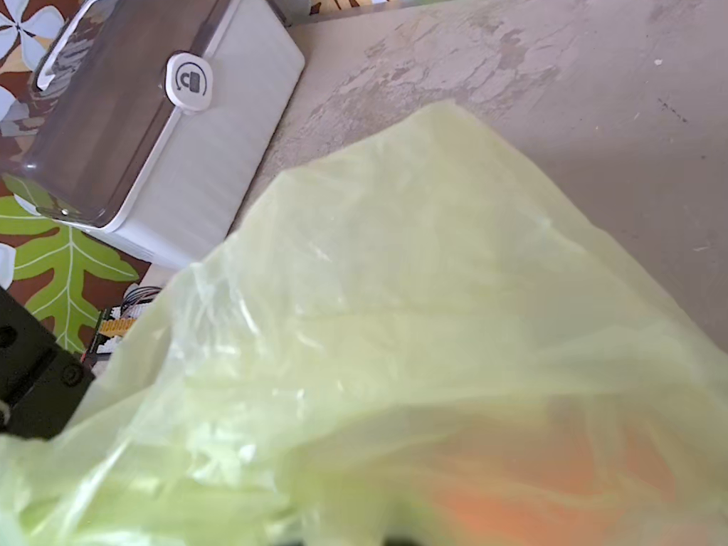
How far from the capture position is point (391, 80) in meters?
0.537

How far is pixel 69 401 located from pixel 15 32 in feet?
1.840

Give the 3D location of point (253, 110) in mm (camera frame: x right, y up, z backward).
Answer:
(-135, 183, -569)

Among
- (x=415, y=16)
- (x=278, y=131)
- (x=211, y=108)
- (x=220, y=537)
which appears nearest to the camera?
(x=220, y=537)

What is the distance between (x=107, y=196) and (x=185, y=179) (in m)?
0.084

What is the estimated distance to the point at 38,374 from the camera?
0.509 feet

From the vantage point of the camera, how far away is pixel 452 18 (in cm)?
52.7

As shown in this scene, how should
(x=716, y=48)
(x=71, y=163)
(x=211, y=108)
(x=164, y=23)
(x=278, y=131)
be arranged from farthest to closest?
1. (x=278, y=131)
2. (x=211, y=108)
3. (x=164, y=23)
4. (x=71, y=163)
5. (x=716, y=48)

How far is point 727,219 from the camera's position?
0.310m

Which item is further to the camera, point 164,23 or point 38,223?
point 38,223

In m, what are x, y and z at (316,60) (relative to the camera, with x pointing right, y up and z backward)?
(-0.066, 0.266, -0.637)

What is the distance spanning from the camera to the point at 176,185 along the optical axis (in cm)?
49.7

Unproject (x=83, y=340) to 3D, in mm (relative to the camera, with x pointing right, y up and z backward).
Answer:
(-398, -89, -656)

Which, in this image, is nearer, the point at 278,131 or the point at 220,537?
the point at 220,537

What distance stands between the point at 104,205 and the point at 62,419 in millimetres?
347

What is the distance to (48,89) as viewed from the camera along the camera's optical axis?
0.453 metres

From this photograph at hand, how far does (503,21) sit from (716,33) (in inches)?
7.25

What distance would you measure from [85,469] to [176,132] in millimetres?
453

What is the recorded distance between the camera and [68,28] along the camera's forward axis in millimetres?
516

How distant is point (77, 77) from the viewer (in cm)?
42.8

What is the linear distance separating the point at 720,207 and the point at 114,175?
0.490m

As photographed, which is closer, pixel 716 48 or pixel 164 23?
pixel 716 48

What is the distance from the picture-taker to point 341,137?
54.2 centimetres
